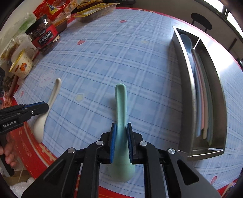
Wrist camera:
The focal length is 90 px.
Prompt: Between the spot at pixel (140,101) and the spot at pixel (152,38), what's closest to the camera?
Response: the spot at pixel (140,101)

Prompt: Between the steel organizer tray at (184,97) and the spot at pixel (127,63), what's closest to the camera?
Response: the steel organizer tray at (184,97)

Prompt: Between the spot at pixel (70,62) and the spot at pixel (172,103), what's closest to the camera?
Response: the spot at pixel (172,103)

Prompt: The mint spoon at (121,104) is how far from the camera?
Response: 5.4 inches

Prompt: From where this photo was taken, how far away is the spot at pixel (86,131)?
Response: 5.3 inches

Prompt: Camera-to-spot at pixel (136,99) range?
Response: 5.7 inches

